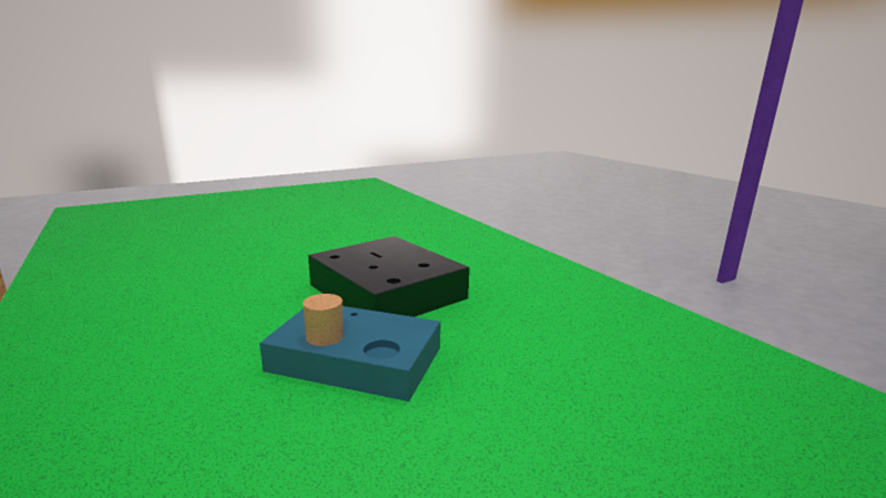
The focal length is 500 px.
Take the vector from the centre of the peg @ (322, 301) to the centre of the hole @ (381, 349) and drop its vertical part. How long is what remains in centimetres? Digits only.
5
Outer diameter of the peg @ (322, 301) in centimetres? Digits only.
3
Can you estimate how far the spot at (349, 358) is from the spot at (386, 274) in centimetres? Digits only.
13
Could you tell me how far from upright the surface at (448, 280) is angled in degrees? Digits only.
1
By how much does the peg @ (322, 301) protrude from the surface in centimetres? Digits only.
3
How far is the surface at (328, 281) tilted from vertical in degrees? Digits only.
0
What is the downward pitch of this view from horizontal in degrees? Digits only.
19
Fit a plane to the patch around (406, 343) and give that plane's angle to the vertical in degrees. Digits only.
89
